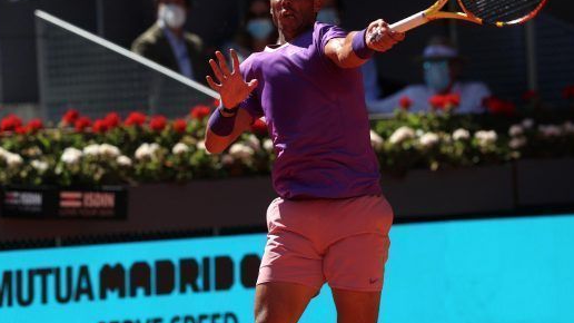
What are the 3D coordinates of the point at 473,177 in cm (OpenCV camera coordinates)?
(110, 9, 1533)

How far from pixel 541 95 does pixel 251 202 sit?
23.8ft

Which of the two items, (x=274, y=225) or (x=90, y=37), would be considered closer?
(x=274, y=225)

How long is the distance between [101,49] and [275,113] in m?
8.41

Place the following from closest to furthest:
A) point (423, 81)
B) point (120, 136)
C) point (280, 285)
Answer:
point (280, 285) → point (120, 136) → point (423, 81)

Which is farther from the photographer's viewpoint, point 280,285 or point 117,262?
point 117,262

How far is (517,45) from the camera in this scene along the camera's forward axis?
2184 cm

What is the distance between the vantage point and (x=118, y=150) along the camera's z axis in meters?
14.7

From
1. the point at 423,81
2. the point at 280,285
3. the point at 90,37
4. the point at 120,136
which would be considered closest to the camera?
the point at 280,285

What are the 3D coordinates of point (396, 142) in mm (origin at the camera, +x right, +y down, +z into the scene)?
(641, -114, 15231)

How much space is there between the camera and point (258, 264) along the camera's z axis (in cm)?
1316

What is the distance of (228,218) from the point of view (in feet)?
47.7

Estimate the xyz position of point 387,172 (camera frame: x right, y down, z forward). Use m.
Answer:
(0.58, 0.06, 15.06)

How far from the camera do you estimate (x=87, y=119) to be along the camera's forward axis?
51.2 ft

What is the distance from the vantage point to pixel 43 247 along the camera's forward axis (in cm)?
1277

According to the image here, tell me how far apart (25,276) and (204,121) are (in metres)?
3.34

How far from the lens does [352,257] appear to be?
971cm

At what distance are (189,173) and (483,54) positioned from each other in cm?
807

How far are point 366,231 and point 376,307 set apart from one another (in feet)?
1.01

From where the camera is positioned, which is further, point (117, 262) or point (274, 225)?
point (117, 262)

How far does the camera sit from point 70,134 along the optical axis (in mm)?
15281

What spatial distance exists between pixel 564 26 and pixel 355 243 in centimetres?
1207

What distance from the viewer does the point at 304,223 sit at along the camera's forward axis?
9.76 metres
